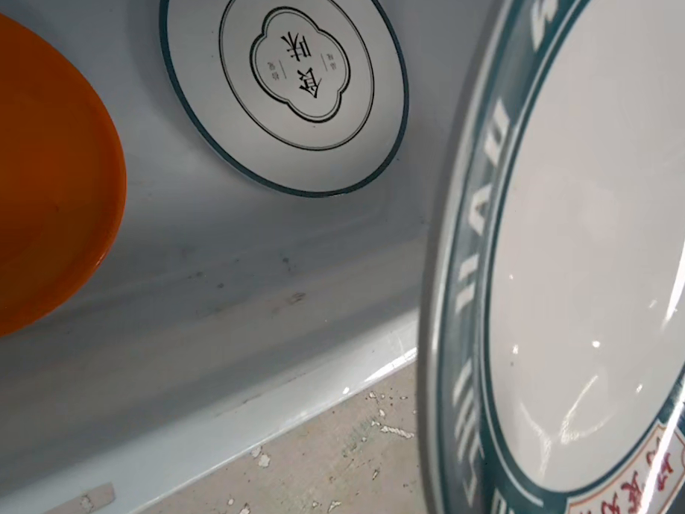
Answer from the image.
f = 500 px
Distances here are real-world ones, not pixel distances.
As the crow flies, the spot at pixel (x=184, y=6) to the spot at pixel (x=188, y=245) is 14.4 centimeters.
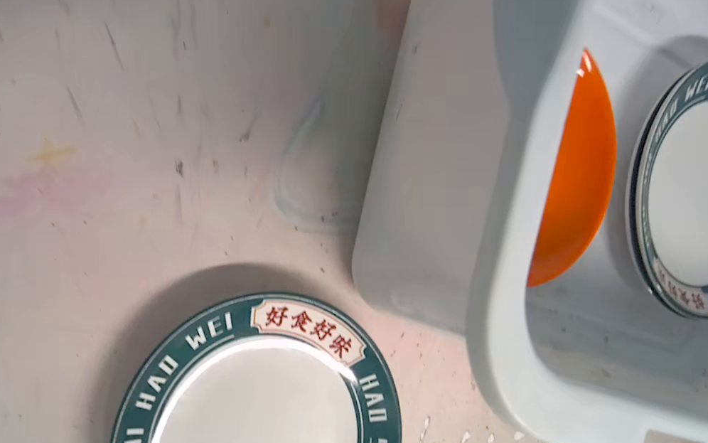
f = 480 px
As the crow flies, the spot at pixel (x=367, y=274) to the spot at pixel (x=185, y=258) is 10.3 centimeters.
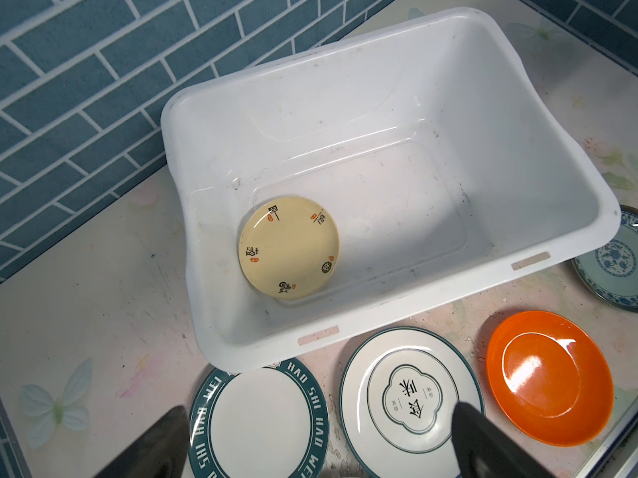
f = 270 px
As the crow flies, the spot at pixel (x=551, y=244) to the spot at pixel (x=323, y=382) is 29.4 centimeters.
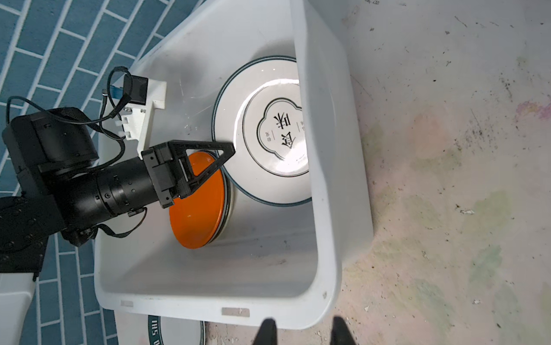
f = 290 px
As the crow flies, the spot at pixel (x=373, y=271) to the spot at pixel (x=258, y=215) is 19.0 centimeters.
